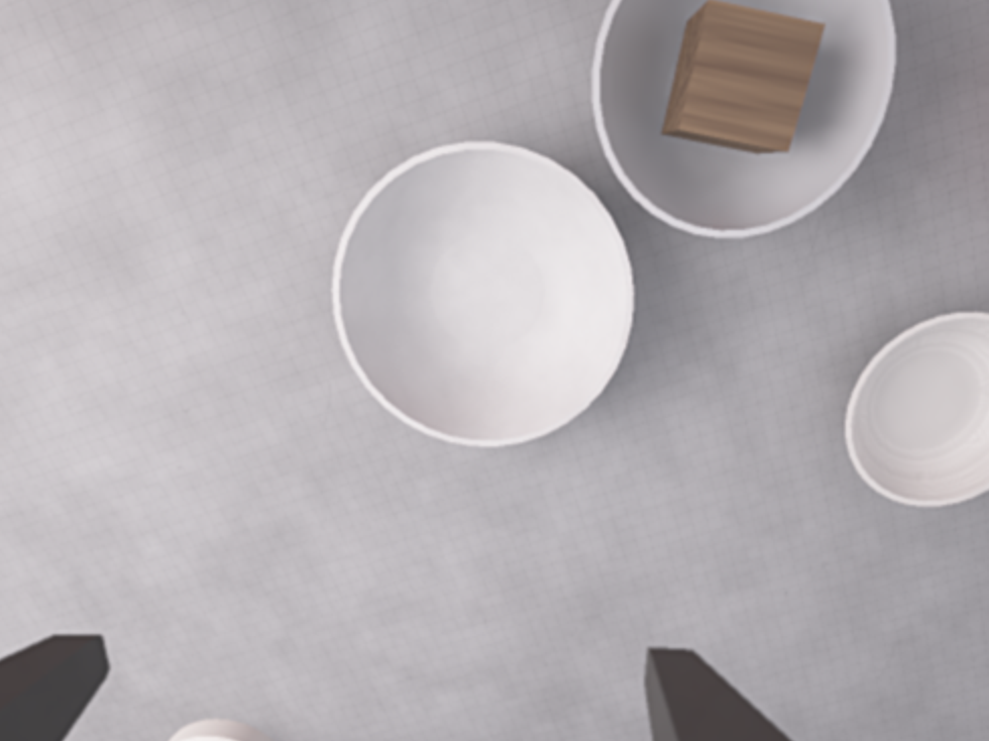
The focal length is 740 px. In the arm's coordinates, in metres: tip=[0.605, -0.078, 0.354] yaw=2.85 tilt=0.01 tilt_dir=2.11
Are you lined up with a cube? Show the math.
Cube: at (741, 77)
Where the gripper would land: (499, 278)
Error right in the image ≈ 0.106 m
Error up in the image ≈ 0.093 m
Image right, in the arm's axes = (cos(yaw), sin(yaw)) = (cos(2.85), sin(2.85)) = (-0.958, 0.287)
Image up, in the arm's axes = (-sin(yaw), cos(yaw)) = (-0.287, -0.958)
Move = error right · image right + error up · image up = 0.106 · (-0.958, 0.287) + 0.093 · (-0.287, -0.958) = (-0.128, -0.059) m
New position = tip + move = (0.605, -0.078) + (-0.128, -0.059) = (0.477, -0.137) m
Length of the move = √((-0.128)² + (-0.059)²) = 0.141 m
Lined up (within 0.02 m)? 0.141 ≥ 0.02, so no
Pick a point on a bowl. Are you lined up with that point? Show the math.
Bowl: at (483, 293)
Where the gripper would land: (499, 278)
Error right in the image ≈ -0.009 m
Error up in the image ≈ -0.009 m
Image right, in the arm's axes = (cos(yaw), sin(yaw)) = (cos(2.85), sin(2.85)) = (-0.958, 0.287)
Image up, in the arm's axes = (-sin(yaw), cos(yaw)) = (-0.287, -0.958)
Move = error right · image right + error up · image up = -0.009 · (-0.958, 0.287) + (-0.009) · (-0.287, -0.958) = (0.011, 0.006) m
New position = tip + move = (0.605, -0.078) + (0.011, 0.006) = (0.616, -0.072) m
Length of the move = √(0.011² + 0.006²) = 0.013 m
Lined up (within 0.02 m)? 0.013 < 0.02, so yes
